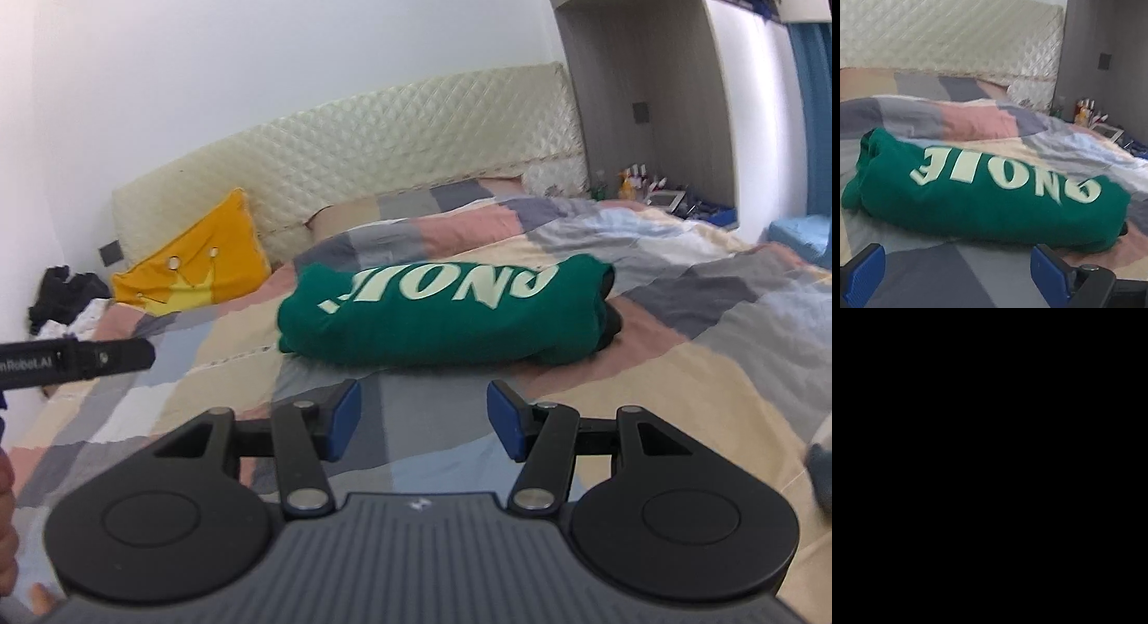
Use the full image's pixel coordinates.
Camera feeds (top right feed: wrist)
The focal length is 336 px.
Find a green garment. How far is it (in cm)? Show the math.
Location: (985, 197)
Edges: (977, 242), (995, 155)
Size in the image = √((995 − 977)² + (242 − 155)²) = 89 px
Real size ≈ 14.7 cm
Distance from the camera = focal length × real size / size in the image = 336 × 14.7 / 89 = 55.5 cm
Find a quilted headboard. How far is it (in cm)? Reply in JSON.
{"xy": [915, 25], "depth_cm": 117.5}
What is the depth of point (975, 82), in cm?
131.1
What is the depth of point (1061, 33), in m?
1.456
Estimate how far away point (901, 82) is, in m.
1.136
